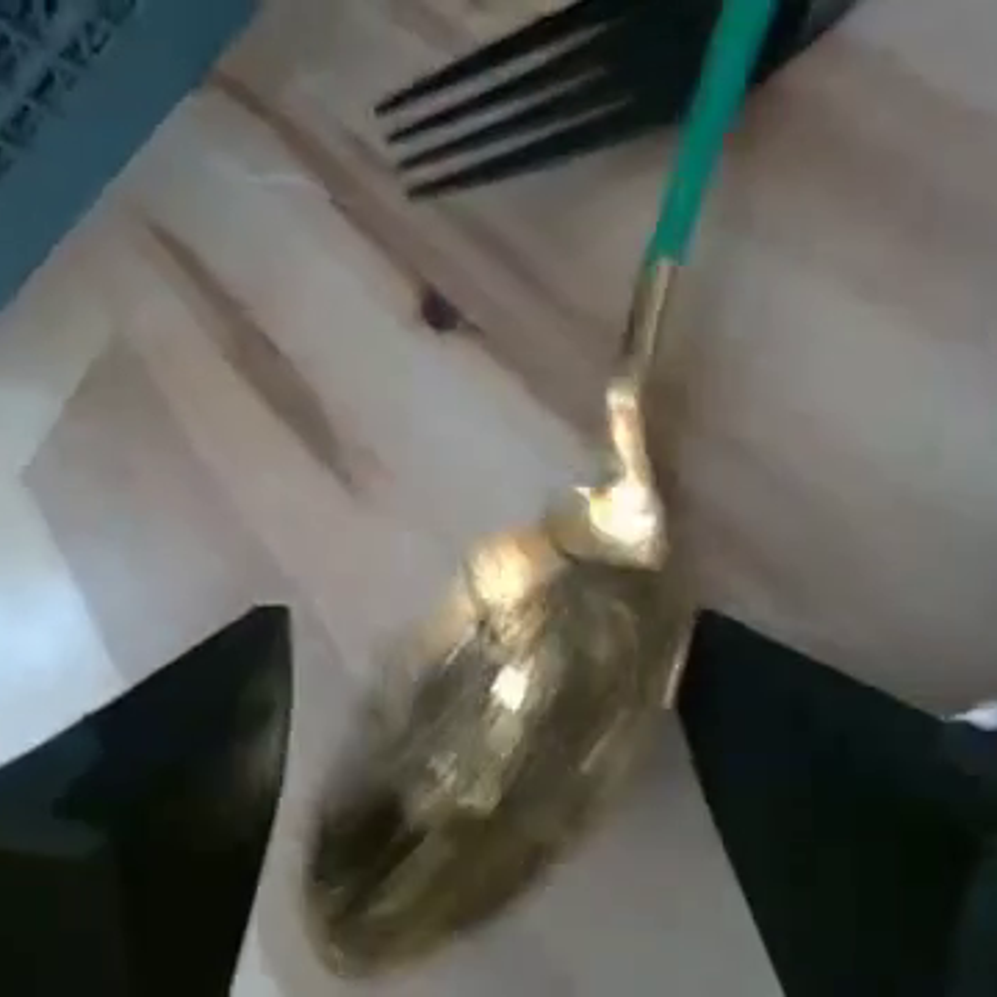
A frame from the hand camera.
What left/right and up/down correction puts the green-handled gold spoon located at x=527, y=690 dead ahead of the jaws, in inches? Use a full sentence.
The planar move that aligns the end effector with the green-handled gold spoon located at x=527, y=690 is 0.2 inches to the right and 0.4 inches down.
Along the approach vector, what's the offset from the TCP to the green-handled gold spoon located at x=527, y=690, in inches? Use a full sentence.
Moving straight along its axis, the tool tip reaches the level of the green-handled gold spoon located at x=527, y=690 after 0.2 inches.
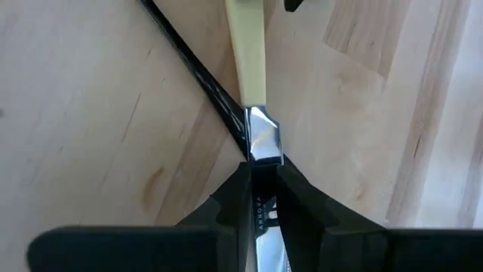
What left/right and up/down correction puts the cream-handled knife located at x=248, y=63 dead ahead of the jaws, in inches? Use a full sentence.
The planar move that aligns the end effector with the cream-handled knife located at x=248, y=63 is 0.3 inches to the left and 1.9 inches up.
